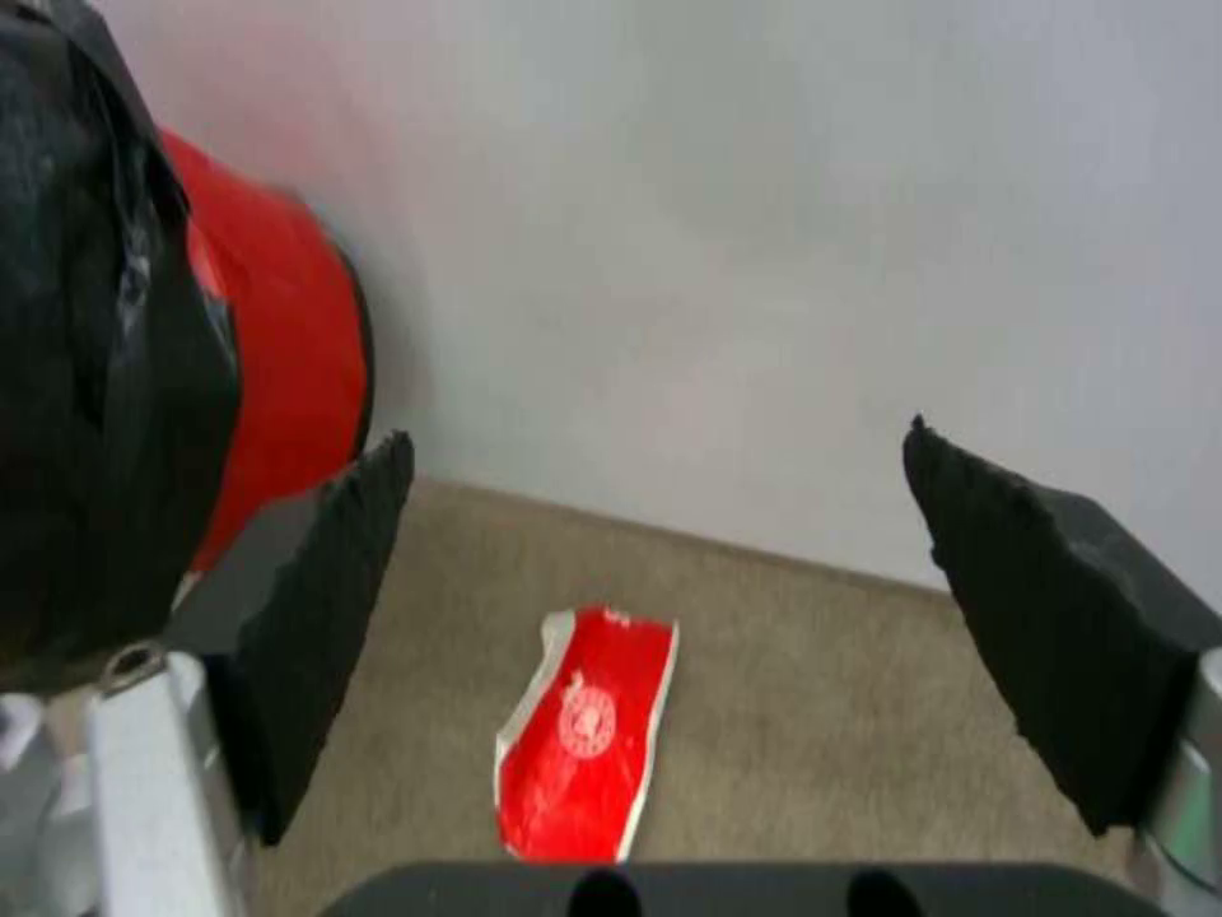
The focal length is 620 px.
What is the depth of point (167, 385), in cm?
25.2
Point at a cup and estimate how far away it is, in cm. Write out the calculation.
Position in the image: (584, 736)
Endpoints: (506, 720), (655, 752)
Apparent size = √((655 - 506)² + (752 - 720)²) = 152 px
True size ≈ 10.3 cm
Depth = focal length · true size / apparent size = 620 · 10.3 / 152 = 42.0 cm
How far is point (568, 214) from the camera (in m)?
0.373
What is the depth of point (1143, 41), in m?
0.252
